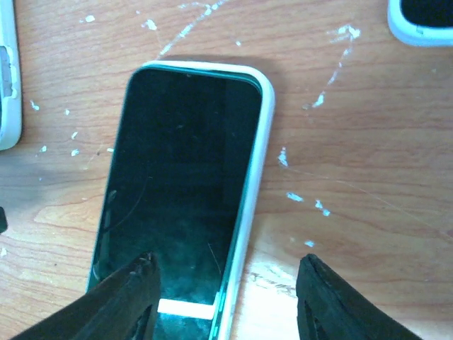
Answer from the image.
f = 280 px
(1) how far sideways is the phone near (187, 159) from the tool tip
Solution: 2.0 cm left
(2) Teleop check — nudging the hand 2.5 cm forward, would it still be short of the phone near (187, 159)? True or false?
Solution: true
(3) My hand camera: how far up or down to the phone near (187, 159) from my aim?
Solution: 1.7 cm up
